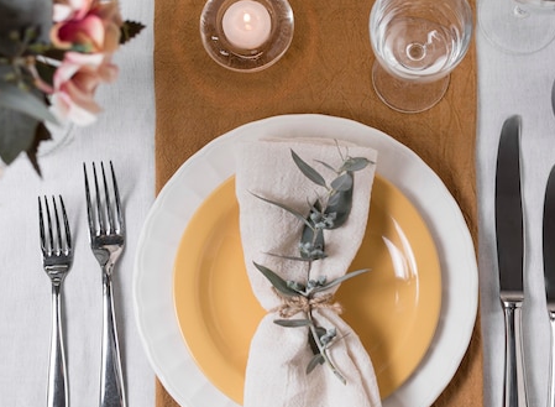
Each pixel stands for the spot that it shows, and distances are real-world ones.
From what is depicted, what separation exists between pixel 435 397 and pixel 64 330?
389mm

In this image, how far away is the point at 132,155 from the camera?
0.73m

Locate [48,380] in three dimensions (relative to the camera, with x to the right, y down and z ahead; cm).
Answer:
(-24, 18, 71)

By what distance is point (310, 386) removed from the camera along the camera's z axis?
636 mm

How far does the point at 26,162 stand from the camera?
73 centimetres

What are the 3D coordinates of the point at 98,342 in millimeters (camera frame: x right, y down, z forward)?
(-188, 145, 717)

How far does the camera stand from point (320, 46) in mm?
727

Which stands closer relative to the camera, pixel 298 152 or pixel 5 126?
pixel 5 126

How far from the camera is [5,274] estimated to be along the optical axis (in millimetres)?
733

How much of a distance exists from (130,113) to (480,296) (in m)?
0.42

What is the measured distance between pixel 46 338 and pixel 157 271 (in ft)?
0.48

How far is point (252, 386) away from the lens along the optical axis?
2.07 feet

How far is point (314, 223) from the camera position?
24.9 inches

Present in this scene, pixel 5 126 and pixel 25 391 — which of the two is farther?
pixel 25 391

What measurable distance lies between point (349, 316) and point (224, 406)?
15cm

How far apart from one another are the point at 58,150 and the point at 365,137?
324 millimetres

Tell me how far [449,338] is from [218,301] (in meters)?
0.24

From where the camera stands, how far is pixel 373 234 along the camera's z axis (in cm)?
70

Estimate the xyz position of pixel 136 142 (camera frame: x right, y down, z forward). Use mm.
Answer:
(-150, -65, 733)

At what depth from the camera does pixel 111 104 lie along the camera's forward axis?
736 mm
